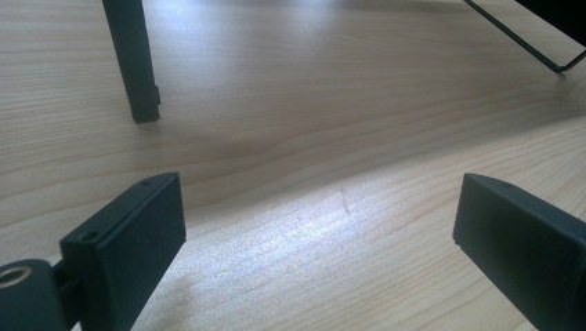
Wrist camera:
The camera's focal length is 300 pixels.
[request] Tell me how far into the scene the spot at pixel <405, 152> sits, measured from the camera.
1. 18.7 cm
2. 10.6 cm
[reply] 1
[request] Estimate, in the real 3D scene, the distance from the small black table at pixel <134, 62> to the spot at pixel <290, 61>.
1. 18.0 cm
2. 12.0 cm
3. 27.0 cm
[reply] 2
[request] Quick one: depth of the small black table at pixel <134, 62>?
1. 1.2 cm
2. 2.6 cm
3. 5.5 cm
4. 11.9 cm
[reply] 4
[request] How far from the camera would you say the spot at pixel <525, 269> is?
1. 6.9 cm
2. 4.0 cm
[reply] 1
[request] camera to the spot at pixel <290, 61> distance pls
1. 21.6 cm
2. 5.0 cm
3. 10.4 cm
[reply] 1
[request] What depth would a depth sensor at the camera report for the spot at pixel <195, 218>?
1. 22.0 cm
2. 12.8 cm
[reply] 2
